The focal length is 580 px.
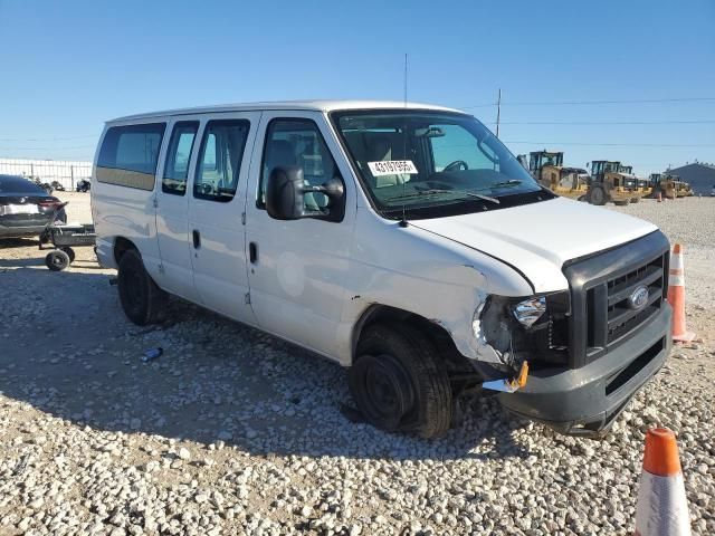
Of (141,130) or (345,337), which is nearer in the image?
(345,337)

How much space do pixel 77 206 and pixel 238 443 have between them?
24503mm

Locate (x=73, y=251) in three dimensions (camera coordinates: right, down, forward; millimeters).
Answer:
(-5307, -302, 10812)

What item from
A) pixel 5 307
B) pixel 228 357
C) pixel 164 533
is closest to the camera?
pixel 164 533

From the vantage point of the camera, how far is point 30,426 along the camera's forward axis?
412 cm

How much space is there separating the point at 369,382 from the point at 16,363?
3502mm

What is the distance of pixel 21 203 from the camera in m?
11.6

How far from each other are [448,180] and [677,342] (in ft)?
10.6

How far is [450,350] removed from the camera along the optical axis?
11.9 ft

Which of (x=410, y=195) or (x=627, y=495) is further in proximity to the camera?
(x=410, y=195)

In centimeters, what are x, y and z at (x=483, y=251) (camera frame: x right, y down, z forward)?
(67, -9, 310)

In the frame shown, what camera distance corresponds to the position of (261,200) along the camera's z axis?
4.38m

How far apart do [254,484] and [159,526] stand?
58 centimetres

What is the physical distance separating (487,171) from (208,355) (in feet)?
10.0

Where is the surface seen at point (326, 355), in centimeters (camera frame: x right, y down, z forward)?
(-22, 63, 419)

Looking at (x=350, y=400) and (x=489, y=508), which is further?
(x=350, y=400)

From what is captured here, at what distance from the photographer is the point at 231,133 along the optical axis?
4.77m

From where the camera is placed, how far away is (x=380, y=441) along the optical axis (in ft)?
12.5

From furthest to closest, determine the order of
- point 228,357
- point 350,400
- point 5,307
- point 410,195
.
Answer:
1. point 5,307
2. point 228,357
3. point 350,400
4. point 410,195

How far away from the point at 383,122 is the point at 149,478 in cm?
282

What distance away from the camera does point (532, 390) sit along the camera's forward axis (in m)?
3.03

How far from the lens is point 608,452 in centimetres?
365

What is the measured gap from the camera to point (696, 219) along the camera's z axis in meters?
23.7
